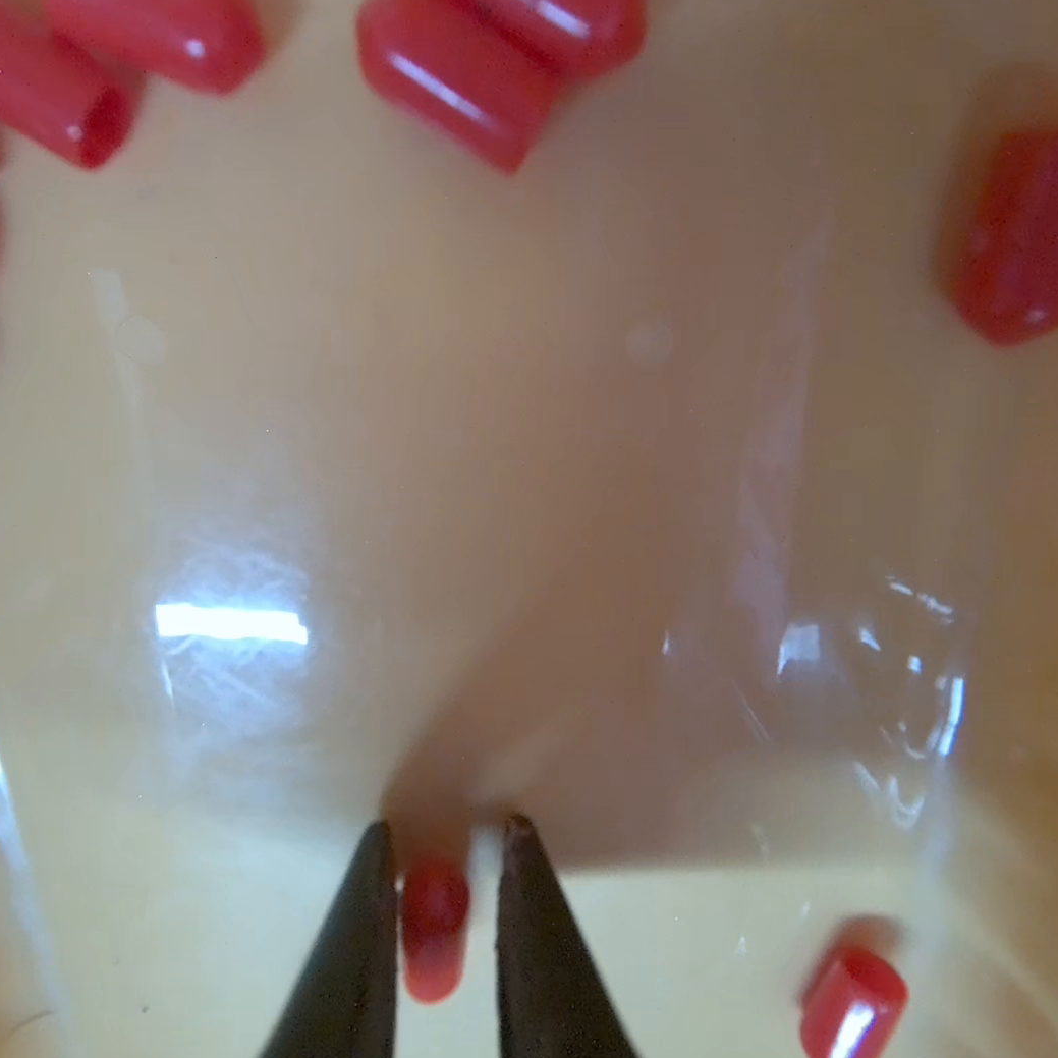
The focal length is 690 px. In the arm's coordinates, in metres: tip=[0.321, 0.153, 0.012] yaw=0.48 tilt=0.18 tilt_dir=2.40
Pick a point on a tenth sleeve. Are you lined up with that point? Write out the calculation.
Tenth sleeve: pixel (433, 915)
Going straight down, the gripper lands at: (448, 853)
Error right in the image: about -0.002 m
Error up in the image: about -0.008 m
Image right, in the arm's axes = (cos(yaw), sin(yaw)) = (cos(0.48), sin(0.48)) = (0.887, 0.462)
Image up, in the arm's axes = (-sin(yaw), cos(yaw)) = (-0.462, 0.887)
Move = error right * image right + error up * image up = -0.002 * (0.887, 0.462) + (-0.008) * (-0.462, 0.887) = (0.002, -0.008) m
Goal = tip + move = (0.321, 0.153) + (0.002, -0.008) = (0.323, 0.145) m
Length of the move = sqrt(0.002^2 + (-0.008)^2) = 0.008 m
Lined up (within 0.02 m)? 0.008 < 0.02, so yes
